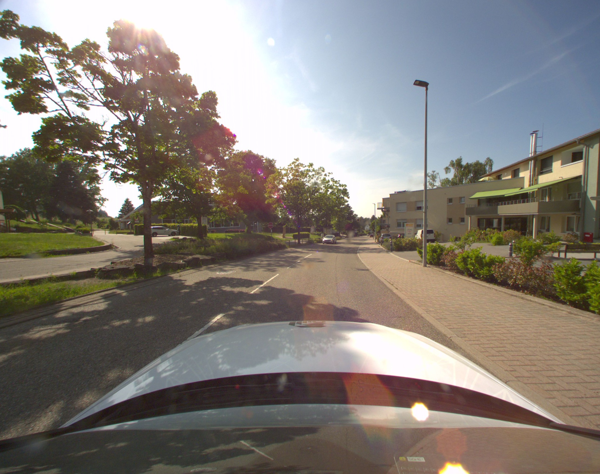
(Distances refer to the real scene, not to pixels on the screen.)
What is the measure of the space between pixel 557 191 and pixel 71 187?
368 ft

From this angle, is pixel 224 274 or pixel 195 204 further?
pixel 195 204

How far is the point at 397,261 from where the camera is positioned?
41.2 ft

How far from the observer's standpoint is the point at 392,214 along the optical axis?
1619 inches

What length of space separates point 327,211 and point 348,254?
2895 centimetres

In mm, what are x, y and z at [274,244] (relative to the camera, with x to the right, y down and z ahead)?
(-2839, 863, 21469)

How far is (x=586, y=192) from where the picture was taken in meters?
18.2

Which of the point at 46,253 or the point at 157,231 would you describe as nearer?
the point at 46,253

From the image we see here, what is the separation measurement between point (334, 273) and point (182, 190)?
70.2 ft

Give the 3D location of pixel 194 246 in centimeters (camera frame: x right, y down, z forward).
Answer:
(-627, 59, 1286)

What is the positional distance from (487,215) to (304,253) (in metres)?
26.8

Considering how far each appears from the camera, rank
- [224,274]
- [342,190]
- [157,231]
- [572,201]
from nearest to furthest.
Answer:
[224,274], [572,201], [157,231], [342,190]

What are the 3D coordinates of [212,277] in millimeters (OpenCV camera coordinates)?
(-3422, 1530, 8390)

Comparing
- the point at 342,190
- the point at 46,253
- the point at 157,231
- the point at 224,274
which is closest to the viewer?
the point at 224,274

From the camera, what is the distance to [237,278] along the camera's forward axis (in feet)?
26.6

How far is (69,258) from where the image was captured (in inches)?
532

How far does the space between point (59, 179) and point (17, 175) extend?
12.6 metres

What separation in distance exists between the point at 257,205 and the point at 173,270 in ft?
106

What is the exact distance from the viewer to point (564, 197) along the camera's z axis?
68.6 ft

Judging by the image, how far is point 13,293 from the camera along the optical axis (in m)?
5.41

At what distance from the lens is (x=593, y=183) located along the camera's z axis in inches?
693

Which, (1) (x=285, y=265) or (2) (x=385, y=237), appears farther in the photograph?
(2) (x=385, y=237)

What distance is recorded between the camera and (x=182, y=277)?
8.25 metres
